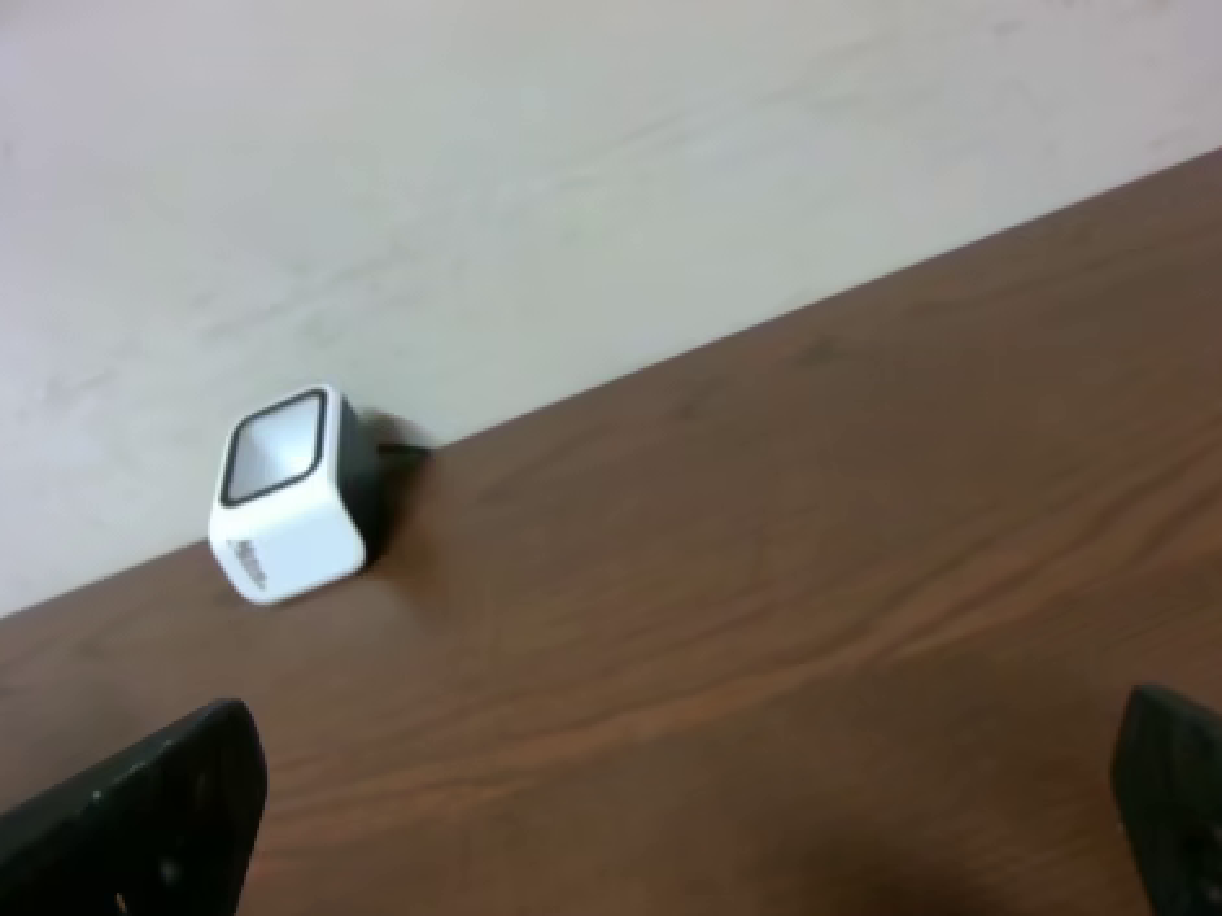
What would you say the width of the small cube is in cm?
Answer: 11.9
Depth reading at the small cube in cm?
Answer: 49.7
